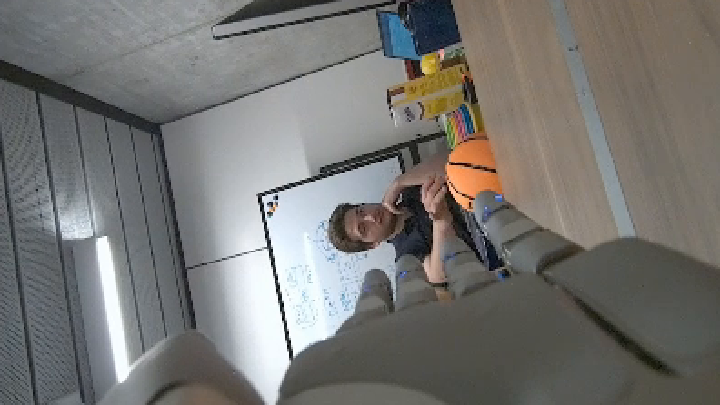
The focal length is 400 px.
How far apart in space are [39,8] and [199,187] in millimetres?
1147

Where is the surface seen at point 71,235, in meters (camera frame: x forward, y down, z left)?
(1.598, 0.127, 1.222)

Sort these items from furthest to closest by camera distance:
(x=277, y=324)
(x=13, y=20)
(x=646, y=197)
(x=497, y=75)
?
1. (x=277, y=324)
2. (x=13, y=20)
3. (x=497, y=75)
4. (x=646, y=197)

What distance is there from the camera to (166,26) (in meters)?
1.556

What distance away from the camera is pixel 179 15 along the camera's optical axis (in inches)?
60.13

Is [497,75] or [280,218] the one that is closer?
[497,75]

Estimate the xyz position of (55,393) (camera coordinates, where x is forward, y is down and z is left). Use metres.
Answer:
(1.371, 0.639, 1.113)

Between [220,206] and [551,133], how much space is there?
2171 mm

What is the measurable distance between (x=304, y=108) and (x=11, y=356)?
1622 mm

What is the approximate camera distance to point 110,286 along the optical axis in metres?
1.614

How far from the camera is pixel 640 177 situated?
22.0 cm

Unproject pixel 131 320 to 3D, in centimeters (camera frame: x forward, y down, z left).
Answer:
(180.2, 51.1, 107.8)

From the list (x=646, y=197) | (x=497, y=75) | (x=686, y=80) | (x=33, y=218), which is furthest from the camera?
(x=33, y=218)

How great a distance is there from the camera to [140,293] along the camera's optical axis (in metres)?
1.893

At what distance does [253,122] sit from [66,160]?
945mm

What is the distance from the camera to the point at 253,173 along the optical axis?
225.2 cm

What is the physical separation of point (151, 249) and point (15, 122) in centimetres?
81.0

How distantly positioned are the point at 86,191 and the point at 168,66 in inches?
25.46

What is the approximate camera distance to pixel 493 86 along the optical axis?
0.445 meters

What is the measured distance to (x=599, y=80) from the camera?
0.776 ft

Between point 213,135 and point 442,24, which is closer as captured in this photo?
point 442,24

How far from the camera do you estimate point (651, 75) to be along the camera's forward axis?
0.192m

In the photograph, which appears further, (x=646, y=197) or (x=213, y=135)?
(x=213, y=135)
